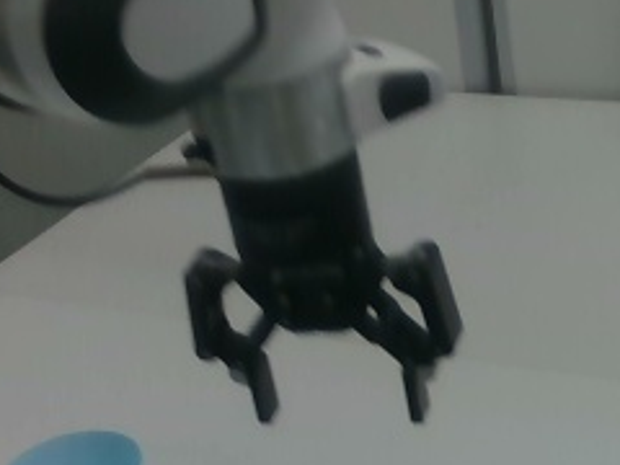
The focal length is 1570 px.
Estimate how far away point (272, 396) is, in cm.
91.8
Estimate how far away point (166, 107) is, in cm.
70.5
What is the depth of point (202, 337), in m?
0.882
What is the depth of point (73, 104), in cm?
68.4
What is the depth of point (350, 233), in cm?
81.7
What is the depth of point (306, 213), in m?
0.797
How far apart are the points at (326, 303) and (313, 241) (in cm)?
4.6
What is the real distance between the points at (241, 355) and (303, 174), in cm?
12.3
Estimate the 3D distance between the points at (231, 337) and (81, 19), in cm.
26.7
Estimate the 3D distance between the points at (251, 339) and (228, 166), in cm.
12.0
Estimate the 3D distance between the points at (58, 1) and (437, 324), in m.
0.273
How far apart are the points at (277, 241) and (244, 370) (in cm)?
11.4
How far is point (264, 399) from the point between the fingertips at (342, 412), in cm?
4.5
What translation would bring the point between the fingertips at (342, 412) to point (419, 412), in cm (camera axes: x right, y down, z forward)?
4.5, 0.0, -2.3
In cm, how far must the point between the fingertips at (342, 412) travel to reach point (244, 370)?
6.1
